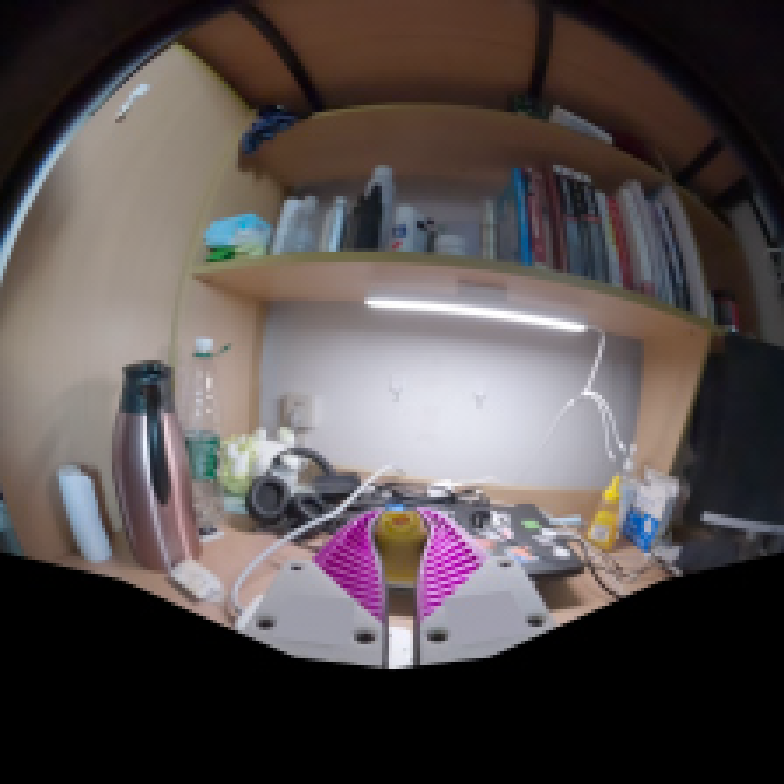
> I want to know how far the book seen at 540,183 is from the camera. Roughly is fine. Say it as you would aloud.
four hundred six millimetres
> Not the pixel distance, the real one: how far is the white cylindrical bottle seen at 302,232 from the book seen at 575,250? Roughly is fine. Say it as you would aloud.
four hundred fifty-four millimetres
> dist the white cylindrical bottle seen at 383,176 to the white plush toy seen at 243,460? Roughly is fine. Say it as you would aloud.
six hundred twenty-three millimetres
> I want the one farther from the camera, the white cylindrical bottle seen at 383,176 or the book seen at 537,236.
the white cylindrical bottle
